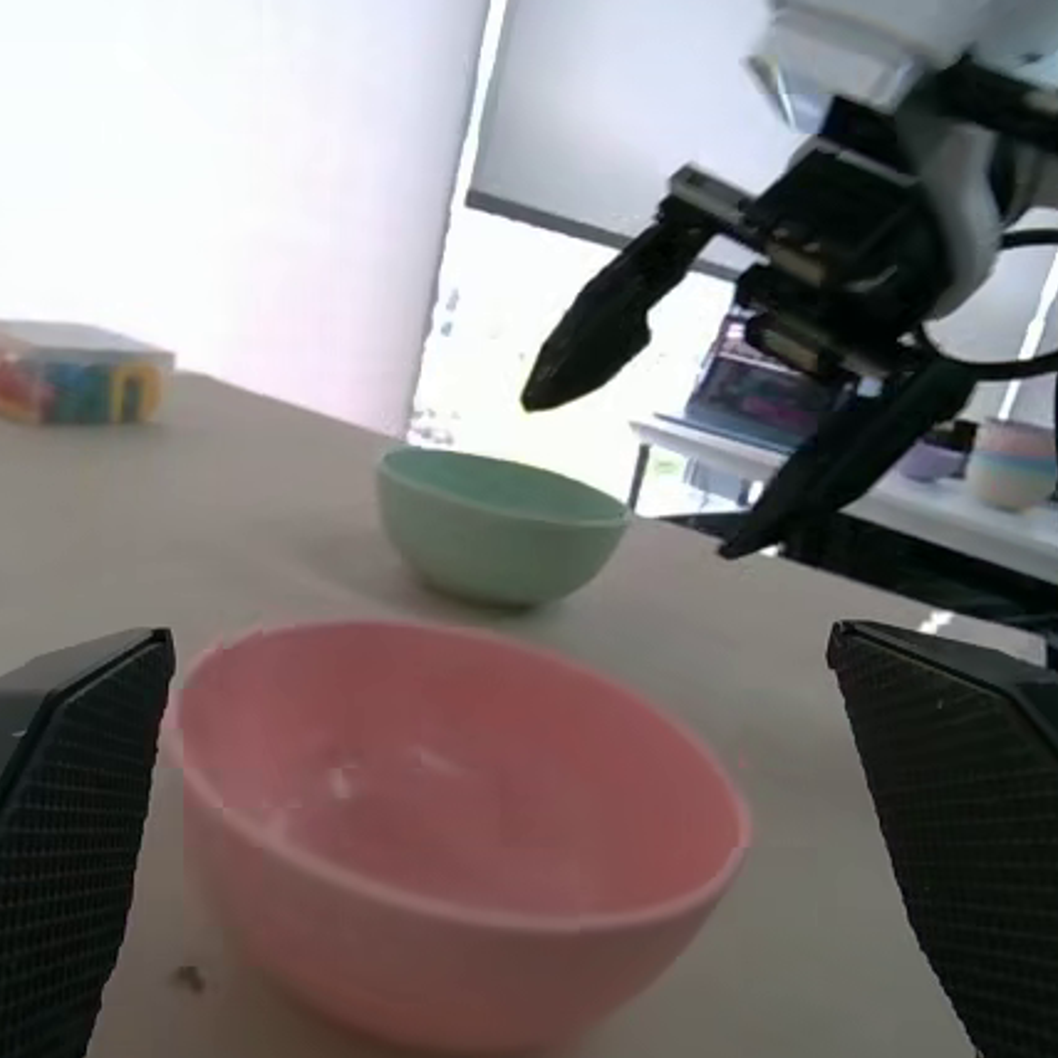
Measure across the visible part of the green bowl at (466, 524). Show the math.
True span ≈ 11.4 cm
Opposite edges: (378, 503), (607, 560)
Span in pixels = √((607 − 378)² + (560 − 503)²) = 236 px
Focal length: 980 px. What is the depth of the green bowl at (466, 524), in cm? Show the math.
Depth = focal length × true span / span in pixels = 980 × 11.4 / 236 = 47.3 cm
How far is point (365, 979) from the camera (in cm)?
17.7
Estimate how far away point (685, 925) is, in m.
0.190
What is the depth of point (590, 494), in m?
0.532
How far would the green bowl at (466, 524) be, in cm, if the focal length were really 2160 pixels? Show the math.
Depth = focal length × true span / span in pixels = 2160 × 11.4 / 236 = 104.3 cm
